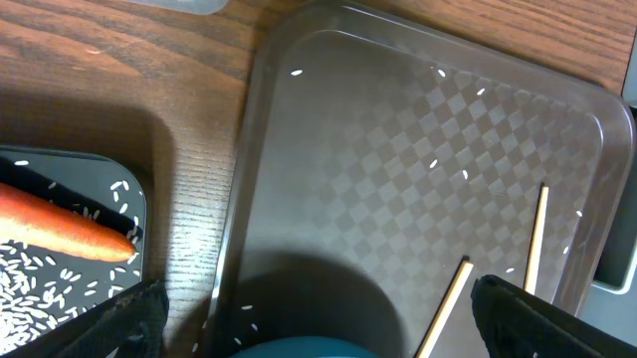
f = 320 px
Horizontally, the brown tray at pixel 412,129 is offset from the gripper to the right.
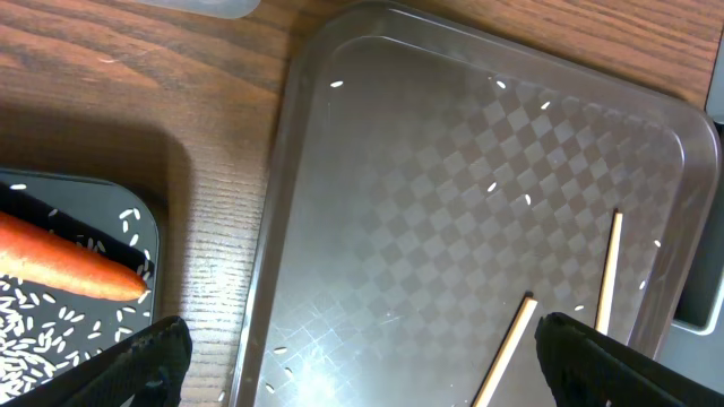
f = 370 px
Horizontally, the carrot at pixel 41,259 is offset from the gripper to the left.
